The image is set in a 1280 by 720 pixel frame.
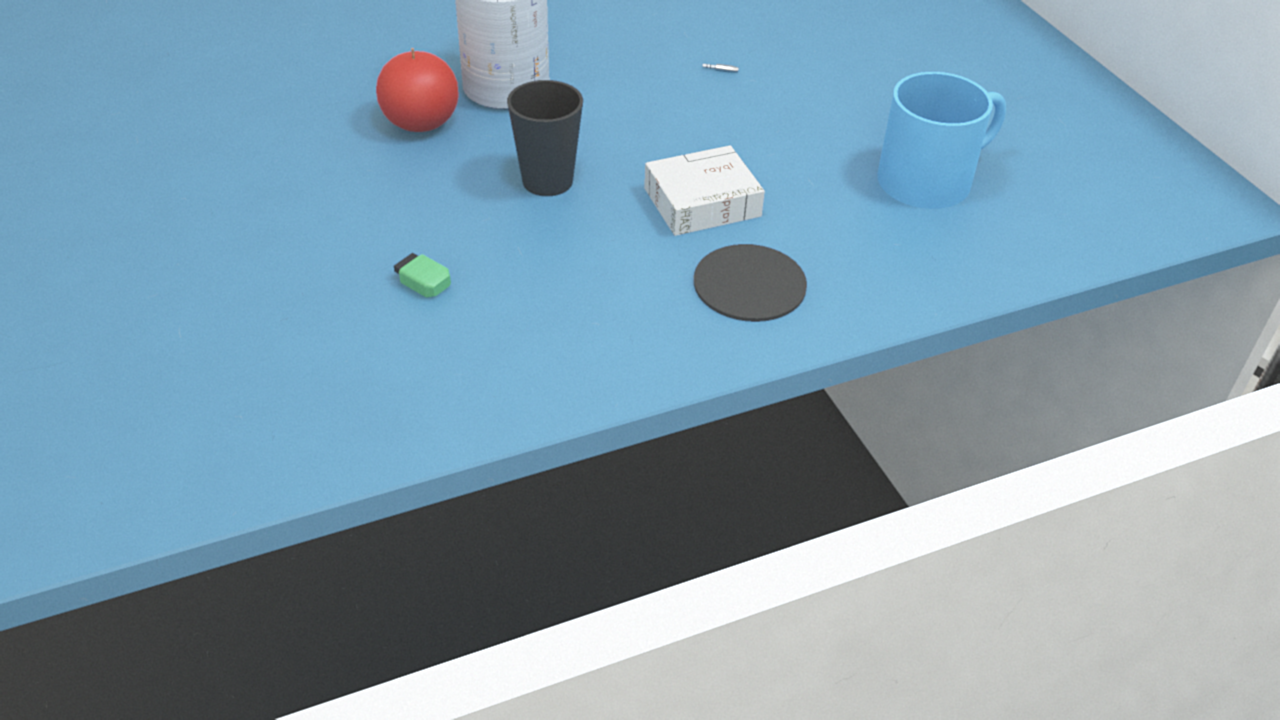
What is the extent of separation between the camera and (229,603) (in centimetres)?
176.9

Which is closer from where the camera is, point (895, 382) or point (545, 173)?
point (545, 173)

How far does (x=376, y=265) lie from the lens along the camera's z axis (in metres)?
1.020

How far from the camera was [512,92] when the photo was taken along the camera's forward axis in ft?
3.467

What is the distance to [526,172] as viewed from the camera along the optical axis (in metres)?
1.079

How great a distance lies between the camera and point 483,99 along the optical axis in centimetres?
117.9

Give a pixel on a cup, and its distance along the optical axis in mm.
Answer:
[546, 138], 1041 mm

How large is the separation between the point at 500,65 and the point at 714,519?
0.949 meters

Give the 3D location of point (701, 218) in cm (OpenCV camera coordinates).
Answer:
(5.3, -12.2, 105.5)

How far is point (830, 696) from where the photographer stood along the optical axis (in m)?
0.484

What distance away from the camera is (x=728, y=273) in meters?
1.018

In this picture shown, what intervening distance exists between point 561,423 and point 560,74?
477mm

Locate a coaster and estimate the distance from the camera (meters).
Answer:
(750,282), 1.011 meters

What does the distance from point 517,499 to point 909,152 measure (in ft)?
3.391

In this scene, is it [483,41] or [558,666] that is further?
[483,41]

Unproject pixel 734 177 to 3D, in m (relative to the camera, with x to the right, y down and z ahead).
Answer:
(0.083, -0.159, 1.072)

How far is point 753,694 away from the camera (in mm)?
456

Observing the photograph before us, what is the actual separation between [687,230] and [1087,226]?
13.96 inches

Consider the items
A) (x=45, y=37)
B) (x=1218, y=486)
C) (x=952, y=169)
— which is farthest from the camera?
(x=45, y=37)
